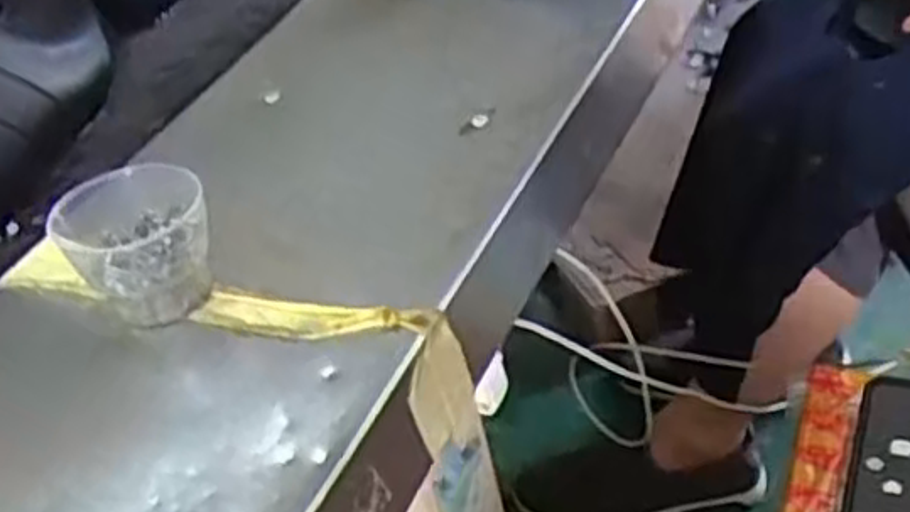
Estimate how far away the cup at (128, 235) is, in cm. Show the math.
Opposite edges: (140, 163), (140, 327)
Physical span ~ 7.3 cm
Span in the image = 327 - 163 = 164 px
Focal length ~ 1060 px
Distance = focal length * physical span / span in the image = 1060 * 7.3 / 164 = 47.2 cm
